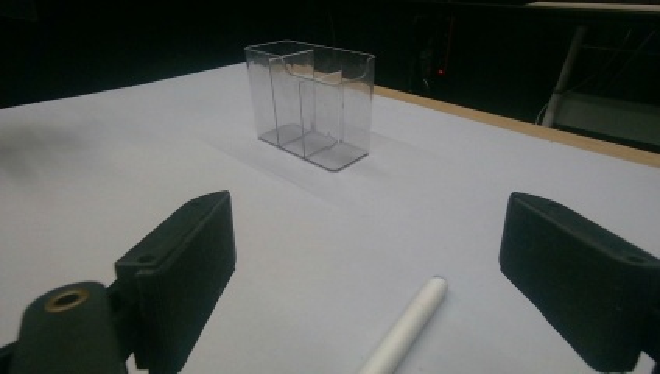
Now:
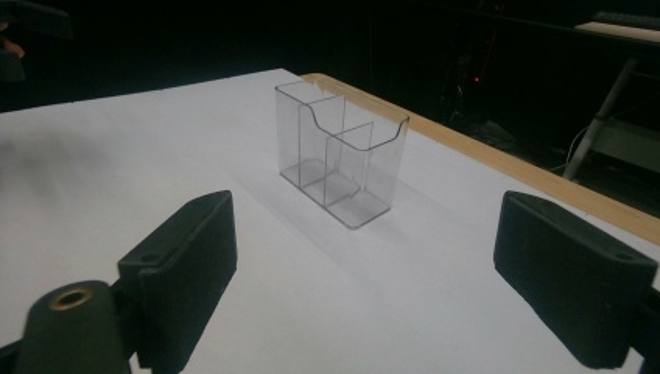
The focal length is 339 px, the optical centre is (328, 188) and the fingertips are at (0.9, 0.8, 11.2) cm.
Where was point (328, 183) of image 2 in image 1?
[306, 140]
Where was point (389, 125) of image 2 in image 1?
[358, 67]
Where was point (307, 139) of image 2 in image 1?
[280, 93]
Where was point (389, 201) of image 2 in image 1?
[367, 148]
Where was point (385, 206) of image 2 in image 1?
[363, 152]
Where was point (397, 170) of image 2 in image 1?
[370, 125]
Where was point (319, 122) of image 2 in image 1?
[291, 70]
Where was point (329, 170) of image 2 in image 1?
[306, 131]
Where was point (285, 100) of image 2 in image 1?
[256, 59]
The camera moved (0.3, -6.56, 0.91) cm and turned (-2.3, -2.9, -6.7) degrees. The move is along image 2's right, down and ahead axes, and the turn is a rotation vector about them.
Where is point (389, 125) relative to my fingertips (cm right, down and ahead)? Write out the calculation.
In image 1: (358, 67)
Lens distortion: small
With the camera's turn undone = (358, 67) rotated by (2.3, 2.9, 6.7) degrees = (391, 56)
Parallax in y = 56 - 125 = -69 px
Pixels from centre = 56 - 188 = -132 px
Depth = (focal length * move down - pixels from centre * move ahead) / parallax = (339 * (-6.56) - (-132) * 0.91) / (-69) = (-2223.84 - (-120.12)) / (-69) = -2103.72 / (-69) = 30.5 cm
Right of the camera = (x - centre x) * depth / focal length = (389 - 328) * 30.5 / 339 = 5.5 cm
Down from the camera = (y - centre y) * depth / focal length = (125 - 188) * 30.5 / 339 = -5.7 cm
From the fingertips = (right, down, depth) - fingertips = (5.5, -5.7, 30.5) - (0.9, 0.8, 11.2) = (4.6, -6.5, 19.3) cm
If I closed now, would that point be between the fingertips? no
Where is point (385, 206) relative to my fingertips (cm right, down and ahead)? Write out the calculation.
In image 1: (363, 152)
Lens distortion: small
With the camera's turn undone = (363, 152) rotated by (2.3, 2.9, 6.7) degrees = (385, 143)
Parallax in y = 143 - 206 = -63 px
Pixels from centre = 143 - 188 = -45 px
Depth = (focal length * move down - pixels from centre * move ahead) / parallax = (339 * (-6.56) - (-45) * 0.91) / (-63) = (-2223.84 - (-40.95)) / (-63) = -2182.89 / (-63) = 34.6 cm
Right of the camera = (x - centre x) * depth / focal length = (385 - 328) * 34.6 / 339 = 5.8 cm
Down from the camera = (y - centre y) * depth / focal length = (206 - 188) * 34.6 / 339 = 1.8 cm
From the fingertips = (right, down, depth) - fingertips = (5.8, 1.8, 34.6) - (0.9, 0.8, 11.2) = (4.9, 1.0, 23.4) cm
If I closed now, would that point be between the fingertips? no
